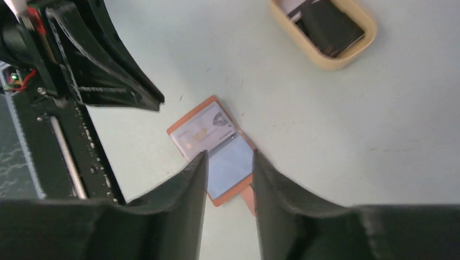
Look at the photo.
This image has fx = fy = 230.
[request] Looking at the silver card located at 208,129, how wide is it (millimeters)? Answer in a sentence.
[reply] The breadth of the silver card located at 208,129 is about 66 mm.
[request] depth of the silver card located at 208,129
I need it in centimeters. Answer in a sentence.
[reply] The z-distance from the camera to the silver card located at 208,129 is 38.9 cm.
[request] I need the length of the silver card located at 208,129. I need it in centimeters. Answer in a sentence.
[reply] The longest side of the silver card located at 208,129 is approximately 9.6 cm.
